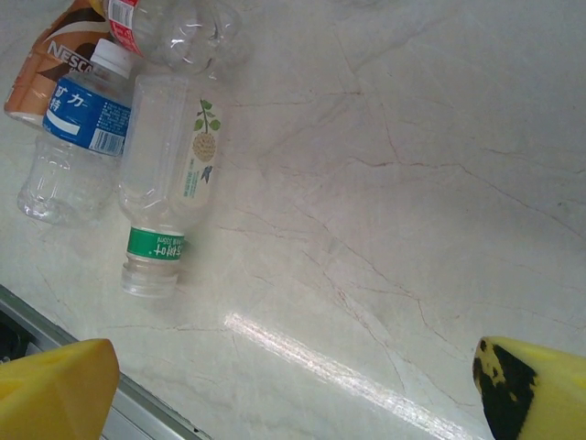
The green-labelled bottle at pixel <169, 192> and the table at pixel <412, 182> are 0.163 metres apart.
The camera depth at the table at pixel <412, 182> is 0.229 metres.
Measured point to point, the spot at pixel <306, 191> and the spot at pixel <556, 321> are 0.166 metres apart.
Between the green-labelled bottle at pixel <169, 192> and the spot at pixel <462, 295>, the greater distance from the camera belongs to the green-labelled bottle at pixel <169, 192>.
The photo places the spot at pixel <428, 178> at a depth of 0.225 metres.
